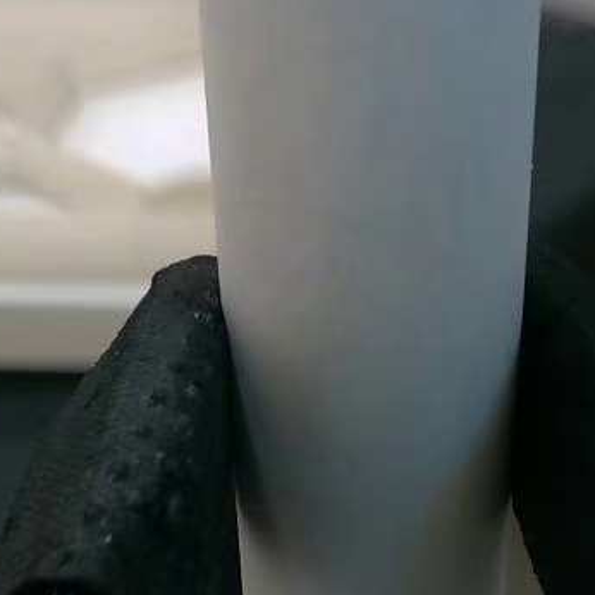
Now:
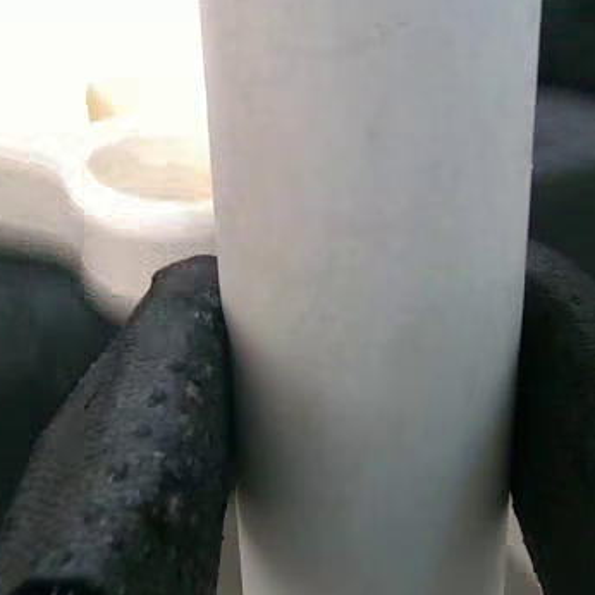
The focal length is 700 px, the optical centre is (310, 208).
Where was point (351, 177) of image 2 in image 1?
moved
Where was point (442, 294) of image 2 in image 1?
moved
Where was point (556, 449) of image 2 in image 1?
on the gripper
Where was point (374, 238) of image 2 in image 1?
moved
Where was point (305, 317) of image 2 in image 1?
moved
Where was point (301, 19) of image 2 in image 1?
moved
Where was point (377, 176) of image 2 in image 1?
moved
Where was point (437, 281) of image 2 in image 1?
moved
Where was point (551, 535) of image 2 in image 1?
on the gripper
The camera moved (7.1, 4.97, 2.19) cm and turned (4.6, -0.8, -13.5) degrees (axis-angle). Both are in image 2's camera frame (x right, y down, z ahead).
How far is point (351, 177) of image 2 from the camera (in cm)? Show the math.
In image 1: it moved, so can't triangulate
Depth ≈ 6.3 cm
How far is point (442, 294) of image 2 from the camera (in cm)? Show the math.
In image 1: it moved, so can't triangulate
Depth ≈ 6.7 cm
